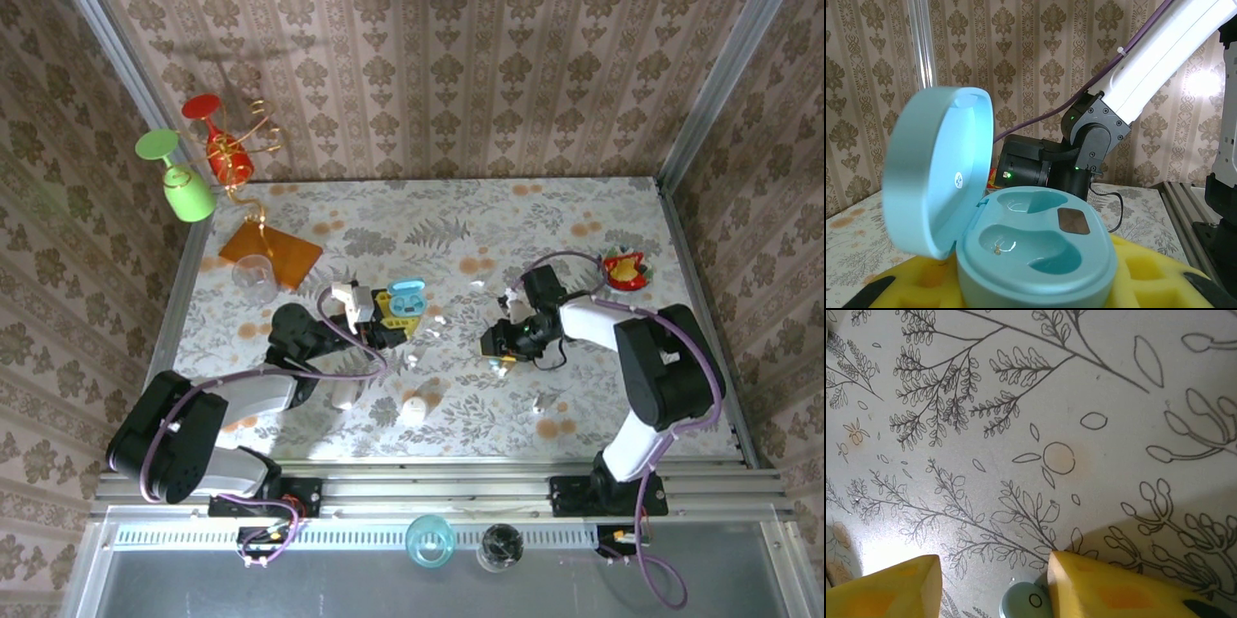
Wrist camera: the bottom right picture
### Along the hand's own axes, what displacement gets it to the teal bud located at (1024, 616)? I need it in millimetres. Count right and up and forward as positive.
[+8, -13, -7]

